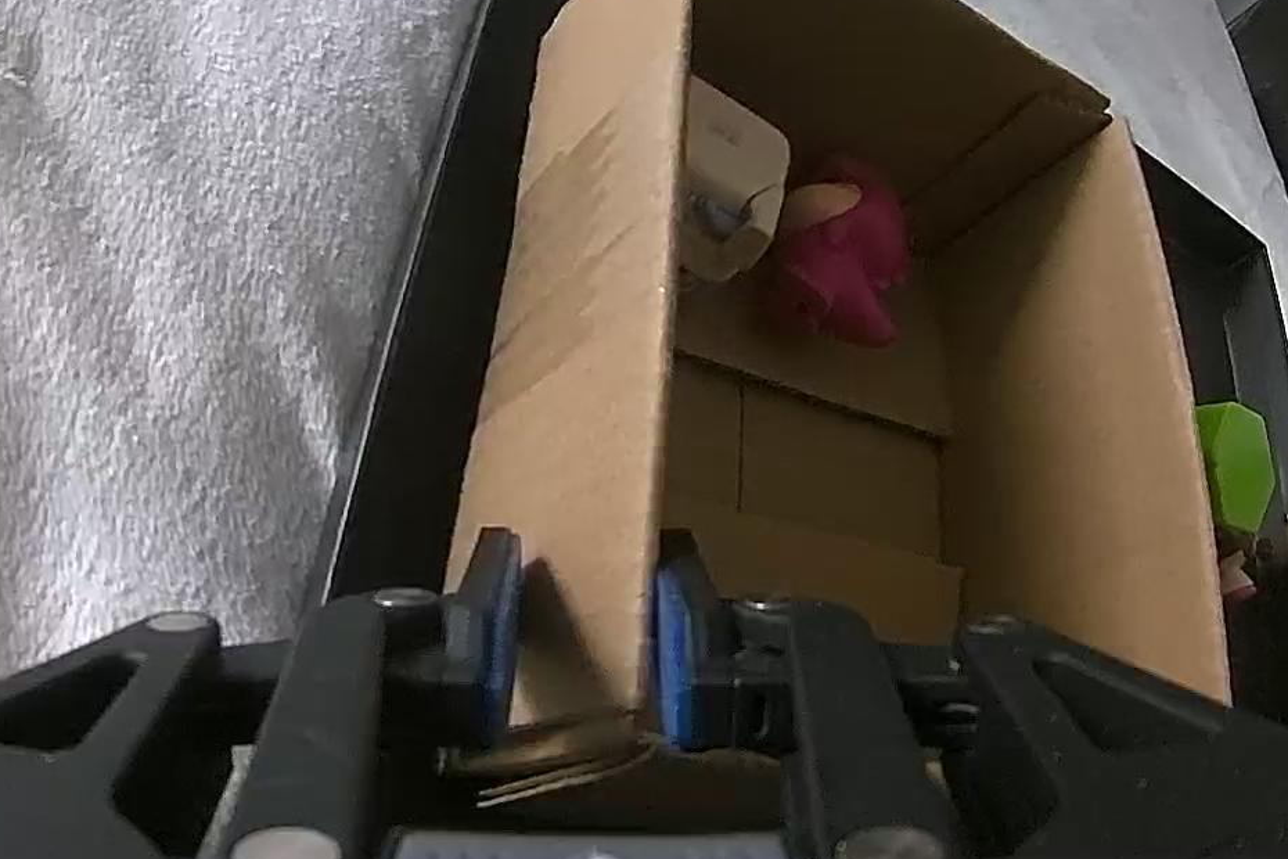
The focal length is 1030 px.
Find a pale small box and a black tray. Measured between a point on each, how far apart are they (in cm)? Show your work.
Pale small box: at (726, 186), depth ≈ 24.5 cm
Black tray: at (436, 212), depth ≈ 23.2 cm
Offset in the image plane ≈ 6.8 cm
Depth offset = 24.5 - 23.2 = 1.3 cm
Total distance = √(offset in the image plane² + depth offset²) = √(6.8² + 1.3²) = 6.9 cm
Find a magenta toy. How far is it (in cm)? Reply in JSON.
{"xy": [842, 254], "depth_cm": 27.1}
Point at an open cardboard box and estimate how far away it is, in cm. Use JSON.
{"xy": [587, 269], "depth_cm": 18.0}
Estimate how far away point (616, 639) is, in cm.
12.8
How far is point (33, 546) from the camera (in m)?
0.186
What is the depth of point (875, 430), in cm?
29.0
